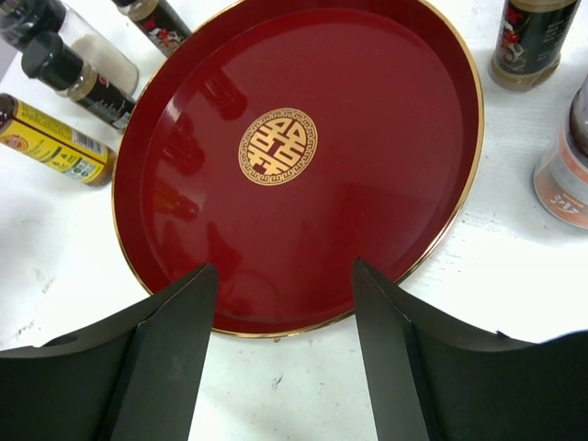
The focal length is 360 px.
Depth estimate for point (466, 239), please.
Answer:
22.9 centimeters.
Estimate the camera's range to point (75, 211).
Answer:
36.9 centimeters.
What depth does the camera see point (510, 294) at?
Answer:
21.2 centimeters.
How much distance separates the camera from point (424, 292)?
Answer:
22.9 centimeters.
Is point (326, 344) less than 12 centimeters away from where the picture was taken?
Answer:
No.
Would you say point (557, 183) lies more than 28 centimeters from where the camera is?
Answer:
No.
